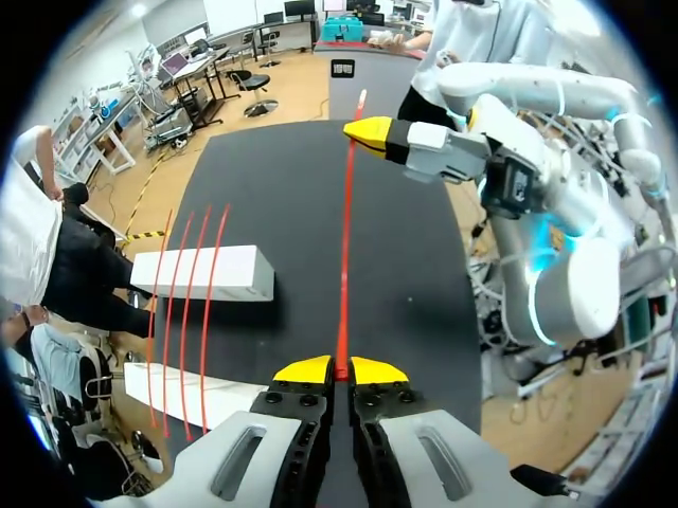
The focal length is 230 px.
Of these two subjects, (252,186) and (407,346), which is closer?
(407,346)

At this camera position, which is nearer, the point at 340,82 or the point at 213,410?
the point at 213,410

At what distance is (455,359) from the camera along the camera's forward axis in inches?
14.17

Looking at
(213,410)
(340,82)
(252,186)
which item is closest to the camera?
(213,410)

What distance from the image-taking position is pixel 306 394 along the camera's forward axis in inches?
2.69

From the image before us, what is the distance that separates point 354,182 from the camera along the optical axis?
19.48 inches

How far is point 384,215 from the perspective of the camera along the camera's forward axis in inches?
18.28

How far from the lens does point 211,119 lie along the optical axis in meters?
1.801

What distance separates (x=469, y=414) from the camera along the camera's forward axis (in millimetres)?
317

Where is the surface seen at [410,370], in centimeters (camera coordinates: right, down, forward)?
(11.8, 19.4, 35.4)

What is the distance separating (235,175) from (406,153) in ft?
1.589

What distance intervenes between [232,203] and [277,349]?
1.120 feet

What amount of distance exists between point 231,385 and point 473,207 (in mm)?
1722

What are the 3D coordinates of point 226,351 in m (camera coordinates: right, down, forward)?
(-0.219, 0.168, 0.352)

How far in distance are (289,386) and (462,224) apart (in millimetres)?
1571

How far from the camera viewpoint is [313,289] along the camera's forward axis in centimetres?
40.3

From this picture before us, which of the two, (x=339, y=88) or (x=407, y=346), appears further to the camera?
(x=339, y=88)

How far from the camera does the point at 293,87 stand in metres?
2.031

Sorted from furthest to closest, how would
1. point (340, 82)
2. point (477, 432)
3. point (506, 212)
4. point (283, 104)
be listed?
point (283, 104)
point (340, 82)
point (477, 432)
point (506, 212)

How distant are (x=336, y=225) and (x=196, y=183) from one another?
0.416 metres

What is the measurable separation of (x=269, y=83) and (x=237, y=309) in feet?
10.105

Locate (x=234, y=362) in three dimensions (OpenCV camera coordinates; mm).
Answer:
(-200, 184, 346)

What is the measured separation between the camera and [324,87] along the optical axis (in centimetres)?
201.6
